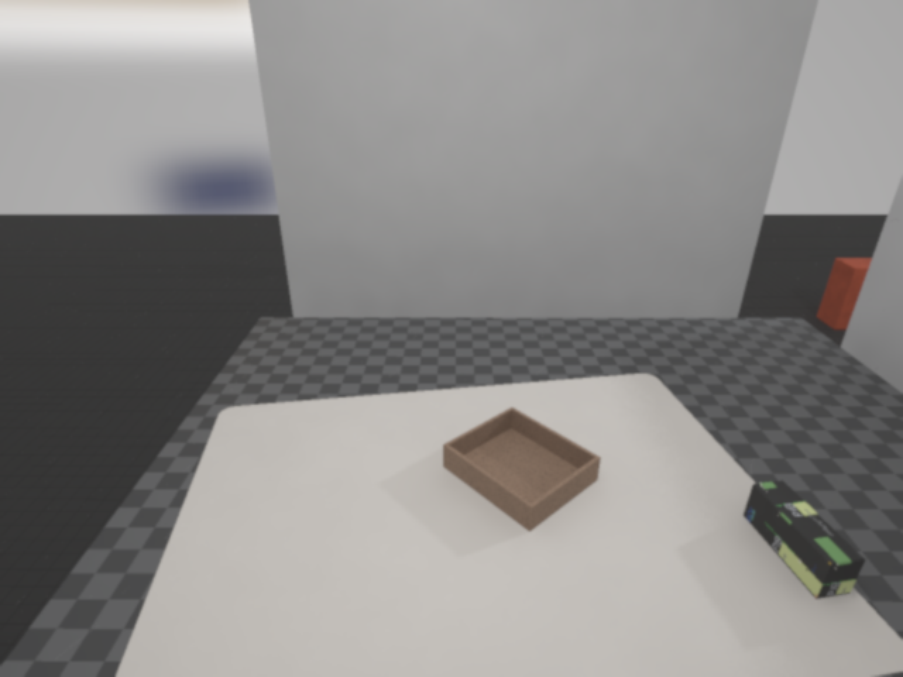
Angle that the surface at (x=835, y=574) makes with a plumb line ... 0°
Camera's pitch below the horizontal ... 27°
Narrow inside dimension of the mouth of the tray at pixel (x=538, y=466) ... 8.1 cm
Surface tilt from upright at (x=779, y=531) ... 0°
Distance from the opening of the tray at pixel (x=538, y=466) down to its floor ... 2.2 cm
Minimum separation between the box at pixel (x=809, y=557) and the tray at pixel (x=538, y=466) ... 11.4 cm
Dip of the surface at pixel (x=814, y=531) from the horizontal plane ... 0°
